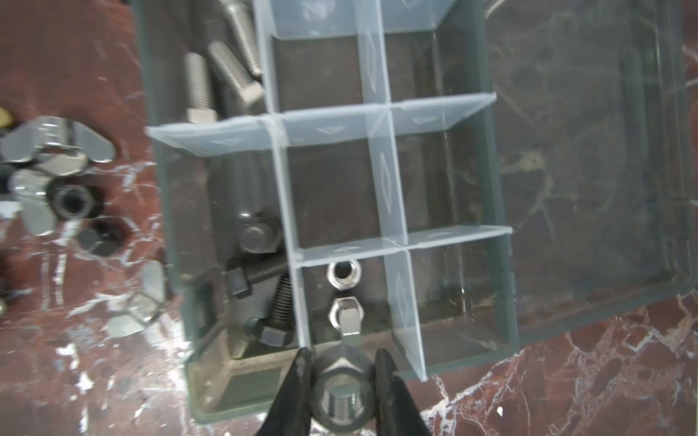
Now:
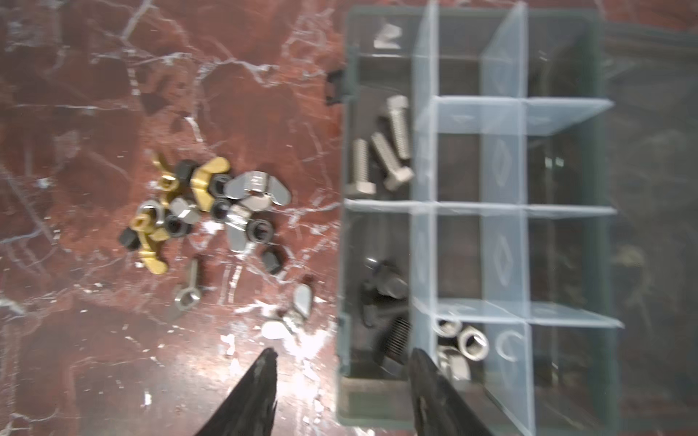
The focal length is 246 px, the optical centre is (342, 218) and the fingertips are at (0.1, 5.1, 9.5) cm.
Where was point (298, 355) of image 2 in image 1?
[169, 347]
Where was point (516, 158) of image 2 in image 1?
[376, 46]
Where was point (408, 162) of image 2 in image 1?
[260, 76]
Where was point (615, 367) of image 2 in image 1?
[512, 279]
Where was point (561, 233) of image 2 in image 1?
[458, 145]
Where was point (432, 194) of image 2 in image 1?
[271, 104]
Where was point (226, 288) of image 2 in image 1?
[49, 287]
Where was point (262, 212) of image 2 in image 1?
[77, 176]
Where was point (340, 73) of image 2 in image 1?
out of view
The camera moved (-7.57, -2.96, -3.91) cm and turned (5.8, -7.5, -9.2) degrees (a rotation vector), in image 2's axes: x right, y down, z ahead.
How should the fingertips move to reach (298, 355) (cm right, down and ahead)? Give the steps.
Match in image 1: (169, 347)
Lens distortion: small
Corrected for the turn = (169, 347) rotated by (-5.8, 7.5, 9.2) degrees = (187, 341)
Disparity in x = 187 - 298 = -111 px
Pixels from centre = 187 - 342 = -155 px
Depth = (focal length * move right - pixels from centre * move ahead) / disparity = (246 * (-7.57) - (-155) * (-3.91)) / (-111) = (-1862.22 - 606.05) / (-111) = -2468.27 / (-111) = 22.2 cm
Right of the camera ~ -4.0 cm
Down from the camera ~ 11.4 cm
From the fingertips = (right, down, depth) - fingertips = (-4.0, 11.4, 22.2) - (0.1, 5.1, 9.5) = (-4.1, 6.3, 12.7) cm
Would the fingertips close on that exact spot? no
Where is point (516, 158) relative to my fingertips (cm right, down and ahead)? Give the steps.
Match in image 1: (376, 46)
Lens distortion: small
Corrected for the turn = (376, 46) rotated by (-5.8, 7.5, 9.2) degrees = (431, 86)
Disparity in x = 431 - 516 = -85 px
Pixels from centre = 431 - 342 = 89 px
Depth = (focal length * move right - pixels from centre * move ahead) / disparity = (246 * (-7.57) - 89 * (-3.91)) / (-85) = (-1862.22 - (-347.99)) / (-85) = -1514.23 / (-85) = 17.8 cm
Right of the camera ~ 12.6 cm
Down from the camera ~ -4.1 cm
From the fingertips = (right, down, depth) - fingertips = (12.6, -4.1, 17.8) - (0.1, 5.1, 9.5) = (12.5, -9.2, 8.3) cm
Would the fingertips close on that exact spot? no
